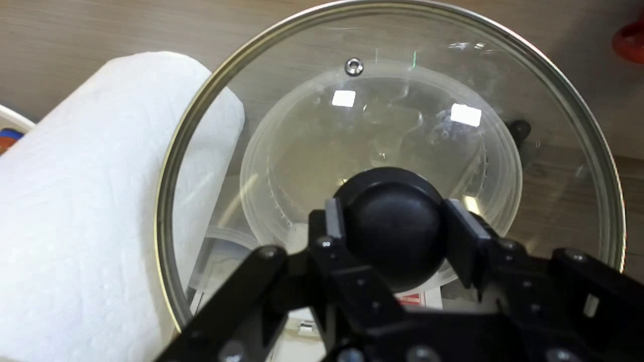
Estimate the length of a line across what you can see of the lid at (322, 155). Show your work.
True span ≈ 24.3 cm
Edge pixels: (161, 178), (594, 119)
Span in the image = √((594 - 161)² + (178 - 119)²) = 437 px
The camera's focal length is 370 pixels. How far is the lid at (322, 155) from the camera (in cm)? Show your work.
Distance = focal length · true span / span in the image = 370 · 24.3 / 437 = 20.6 cm
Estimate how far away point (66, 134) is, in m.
0.238
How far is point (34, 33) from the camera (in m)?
0.350
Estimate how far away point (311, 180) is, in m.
0.242
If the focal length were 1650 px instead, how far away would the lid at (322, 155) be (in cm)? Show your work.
Distance = focal length · true span / span in the image = 1650 · 24.3 / 437 = 91.8 cm
